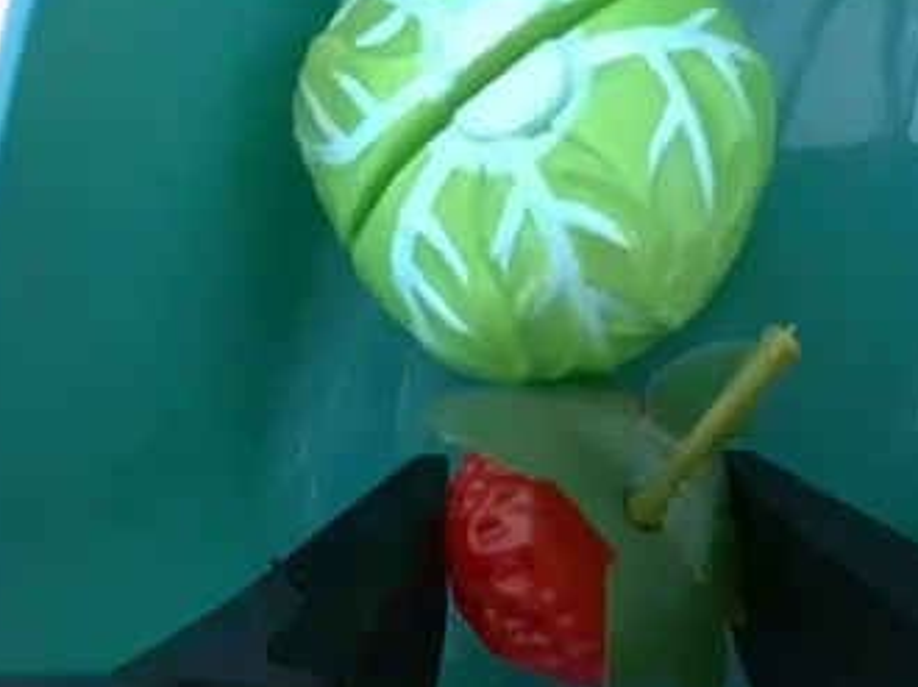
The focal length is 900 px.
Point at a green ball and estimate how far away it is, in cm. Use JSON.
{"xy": [535, 98], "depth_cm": 8.1}
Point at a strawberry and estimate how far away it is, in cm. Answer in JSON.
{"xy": [529, 557], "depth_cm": 8.2}
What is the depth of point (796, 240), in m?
0.115
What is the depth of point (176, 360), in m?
0.111
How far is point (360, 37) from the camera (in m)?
0.087
